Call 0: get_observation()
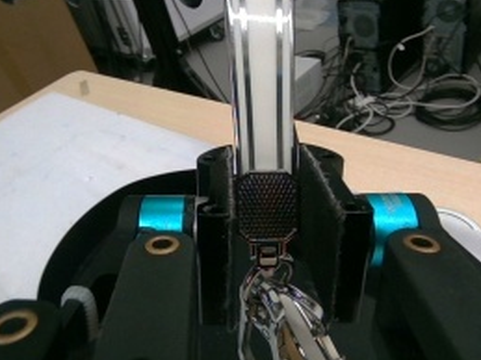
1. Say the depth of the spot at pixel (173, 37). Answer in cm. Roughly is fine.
141 centimeters
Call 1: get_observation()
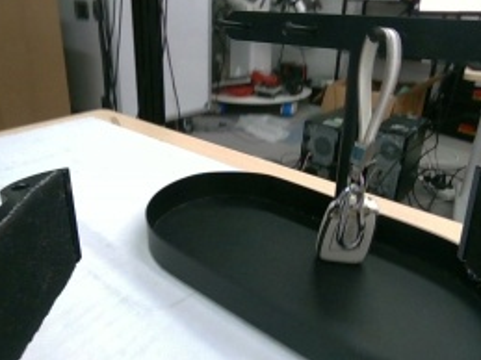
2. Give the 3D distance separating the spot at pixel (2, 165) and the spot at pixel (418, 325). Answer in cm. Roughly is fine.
49 centimeters
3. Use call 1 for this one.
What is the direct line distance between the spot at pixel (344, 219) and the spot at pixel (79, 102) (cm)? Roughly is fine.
236 centimeters
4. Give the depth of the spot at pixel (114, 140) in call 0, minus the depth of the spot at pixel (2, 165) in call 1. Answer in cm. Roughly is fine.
-7 centimeters
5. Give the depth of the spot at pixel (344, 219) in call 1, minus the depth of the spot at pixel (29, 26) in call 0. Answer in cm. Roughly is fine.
-141 centimeters
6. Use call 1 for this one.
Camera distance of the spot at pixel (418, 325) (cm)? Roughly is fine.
28 centimeters
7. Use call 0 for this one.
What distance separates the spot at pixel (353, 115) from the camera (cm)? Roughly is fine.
159 centimeters
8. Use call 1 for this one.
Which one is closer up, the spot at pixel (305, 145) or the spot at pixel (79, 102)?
the spot at pixel (305, 145)
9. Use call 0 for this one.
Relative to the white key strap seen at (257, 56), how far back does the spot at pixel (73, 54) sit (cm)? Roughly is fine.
182 centimeters
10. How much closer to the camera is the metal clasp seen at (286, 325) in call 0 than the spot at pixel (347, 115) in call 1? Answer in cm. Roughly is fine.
23 centimeters
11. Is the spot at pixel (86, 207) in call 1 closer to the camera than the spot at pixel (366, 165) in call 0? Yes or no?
no
